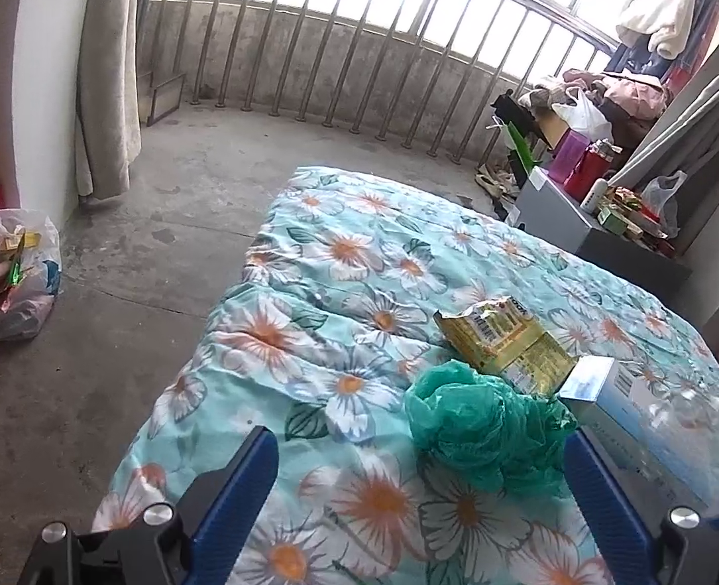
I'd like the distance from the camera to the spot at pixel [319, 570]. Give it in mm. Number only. 143
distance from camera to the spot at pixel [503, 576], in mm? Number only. 154
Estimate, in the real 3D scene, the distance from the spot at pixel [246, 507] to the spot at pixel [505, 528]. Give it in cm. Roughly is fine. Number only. 15
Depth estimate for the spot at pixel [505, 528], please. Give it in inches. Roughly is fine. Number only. 7
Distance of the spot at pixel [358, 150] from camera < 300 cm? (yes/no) Yes
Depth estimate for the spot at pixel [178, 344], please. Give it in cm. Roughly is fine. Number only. 80
